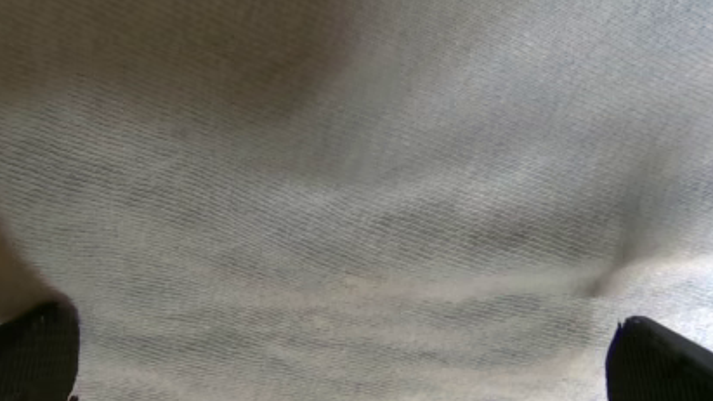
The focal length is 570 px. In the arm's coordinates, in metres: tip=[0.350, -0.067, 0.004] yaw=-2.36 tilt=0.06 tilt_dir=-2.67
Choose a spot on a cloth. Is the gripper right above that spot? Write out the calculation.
Cloth: at (382, 98)
Where the gripper would land: (339, 305)
Error right in the picture ≈ 0.007 m
Error up in the picture ≈ 0.041 m
Picture right, in the arm's axes = (cos(yaw), sin(yaw)) = (cos(-2.36), sin(-2.36)) = (-0.710, -0.704)
Picture up, in the arm's axes = (-sin(yaw), cos(yaw)) = (0.704, -0.710)
Move = error right × picture right + error up × picture up = 0.007 × (-0.710, -0.704) + 0.041 × (0.704, -0.710) = (0.024, -0.034) m
Target = tip + move = (0.350, -0.067) + (0.024, -0.034) = (0.374, -0.101) m
Length of the move = √(0.024² + (-0.034)²) = 0.042 m
Lined up (within 0.02 m)? 0.042 ≥ 0.02, so no
